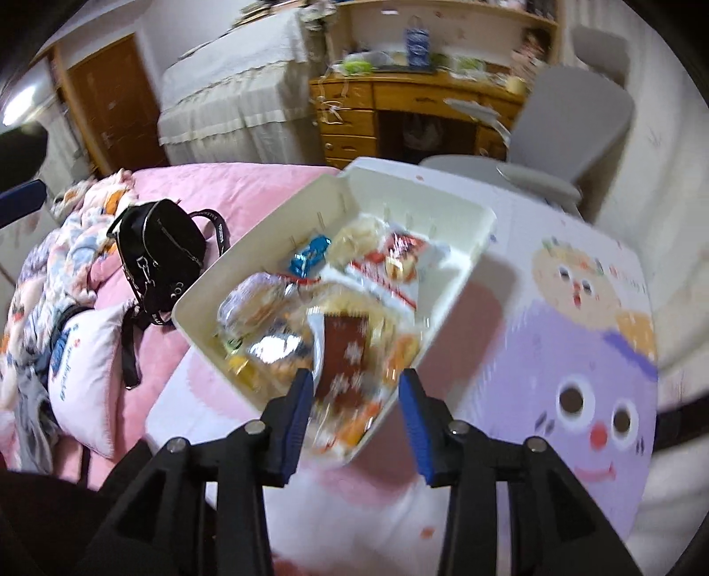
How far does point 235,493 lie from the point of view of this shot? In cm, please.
5.0 cm
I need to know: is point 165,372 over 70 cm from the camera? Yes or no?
No
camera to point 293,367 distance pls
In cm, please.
25.0 cm
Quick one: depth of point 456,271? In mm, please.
338 mm
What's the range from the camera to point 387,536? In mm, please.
186 mm
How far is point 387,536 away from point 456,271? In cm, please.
31.8 cm
